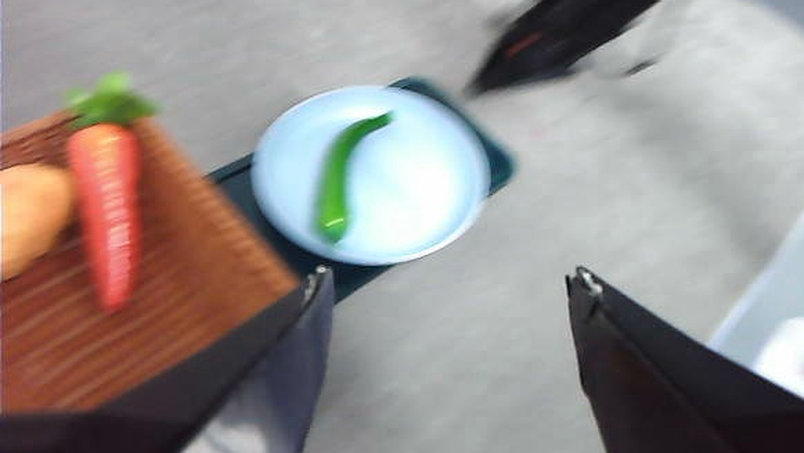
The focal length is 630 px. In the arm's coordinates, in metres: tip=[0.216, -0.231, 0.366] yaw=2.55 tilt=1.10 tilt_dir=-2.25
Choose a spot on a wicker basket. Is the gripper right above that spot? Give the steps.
Wicker basket: pixel (208, 273)
Spot straight below the gripper: below the image
Gap right in the image ≈ -0.135 m
Gap up in the image ≈ 0.191 m
Image right, in the arm's axes = (cos(yaw), sin(yaw)) = (cos(2.55), sin(2.55)) = (-0.830, 0.558)
Image up, in the arm's axes = (-sin(yaw), cos(yaw)) = (-0.558, -0.830)
Move = gap right × image right + gap up × image up = -0.135 × (-0.830, 0.558) + 0.191 × (-0.558, -0.830) = (0.005, -0.234) m
New position = tip + move = (0.216, -0.231) + (0.005, -0.234) = (0.221, -0.465) m
Distance to move = √(0.005² + (-0.234)²) = 0.234 m
Lined up (within 0.02 m)? 0.234 ≥ 0.02, so no
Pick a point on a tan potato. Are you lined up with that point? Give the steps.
Tan potato: pixel (35, 190)
Spot straight below the gripper: below the image
Gap right in the image ≈ -0.252 m
Gap up in the image ≈ 0.216 m
Image right, in the arm's axes = (cos(yaw), sin(yaw)) = (cos(2.55), sin(2.55)) = (-0.830, 0.558)
Image up, in the arm's axes = (-sin(yaw), cos(yaw)) = (-0.558, -0.830)
Move = gap right × image right + gap up × image up = -0.252 × (-0.830, 0.558) + 0.216 × (-0.558, -0.830) = (0.089, -0.320) m
New position = tip + move = (0.216, -0.231) + (0.089, -0.320) = (0.305, -0.551) m
Distance to move = √(0.089² + (-0.320)²) = 0.332 m
Lined up (within 0.02 m)? 0.332 ≥ 0.02, so no
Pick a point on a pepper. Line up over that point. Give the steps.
Pepper: pixel (334, 220)
Spot straight below the gripper: below the image
Gap right in the image ≈ -0.048 m
Gap up in the image ≈ 0.246 m
Image right, in the arm's axes = (cos(yaw), sin(yaw)) = (cos(2.55), sin(2.55)) = (-0.830, 0.558)
Image up, in the arm's axes = (-sin(yaw), cos(yaw)) = (-0.558, -0.830)
Move = gap right × image right + gap up × image up = -0.048 × (-0.830, 0.558) + 0.246 × (-0.558, -0.830) = (-0.097, -0.231) m
New position = tip + move = (0.216, -0.231) + (-0.097, -0.231) = (0.119, -0.462) m
Distance to move = √((-0.097)² + (-0.231)²) = 0.251 m
Lined up before moving (within 0.02 m)? 0.251 ≥ 0.02, so no
